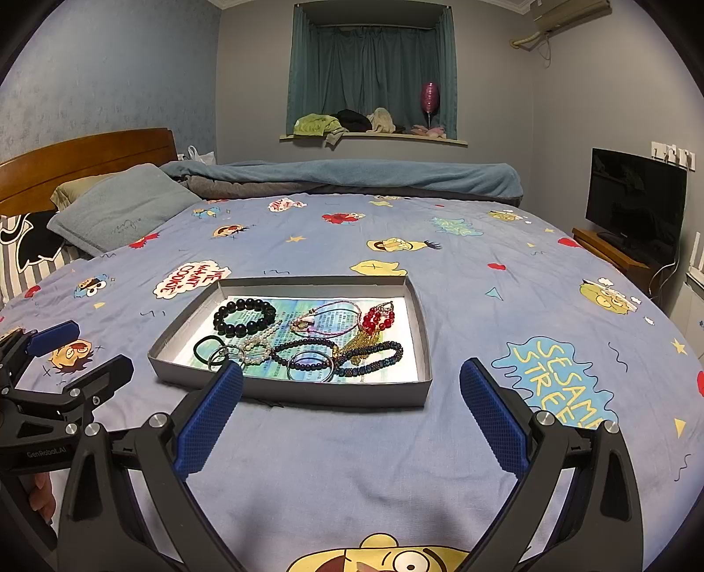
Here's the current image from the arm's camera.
**How far away does the shallow grey box lid near (352, 394) sit from the point where this was shot?
1) 102mm
2) 215mm**
2

**Farther one, point (357, 470) or point (553, 315)?
1) point (357, 470)
2) point (553, 315)**
2

**How far away does point (436, 332) sit from the point where this was shot?
1) 309mm
2) 558mm
3) 172mm**
1

